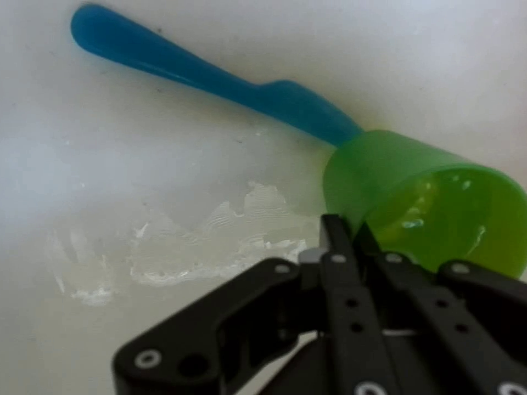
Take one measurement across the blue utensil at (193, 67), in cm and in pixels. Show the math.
Physical size ≈ 15.5 cm
Edge pixels: (72, 19), (358, 133)
Size in pixels = √((358 − 72)² + (133 − 19)²) = 308 px
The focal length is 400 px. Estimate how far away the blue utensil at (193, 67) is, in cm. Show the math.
Depth = focal length × physical size ÷ size in pixels = 400 × 15.5 ÷ 308 = 20.1 cm
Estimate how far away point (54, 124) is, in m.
0.204
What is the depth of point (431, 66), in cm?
23.0
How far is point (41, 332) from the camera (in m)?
0.228
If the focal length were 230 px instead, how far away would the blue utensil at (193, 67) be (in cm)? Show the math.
Depth = focal length × physical size ÷ size in pixels = 230 × 15.5 ÷ 308 = 11.6 cm
